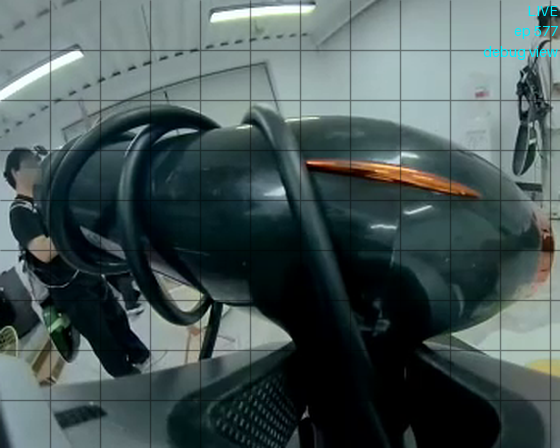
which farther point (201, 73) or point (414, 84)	point (201, 73)
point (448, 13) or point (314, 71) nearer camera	point (448, 13)
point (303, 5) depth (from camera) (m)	2.16
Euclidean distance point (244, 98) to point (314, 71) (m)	1.33
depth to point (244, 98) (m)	4.03
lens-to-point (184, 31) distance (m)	2.79
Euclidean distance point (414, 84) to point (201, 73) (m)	3.20
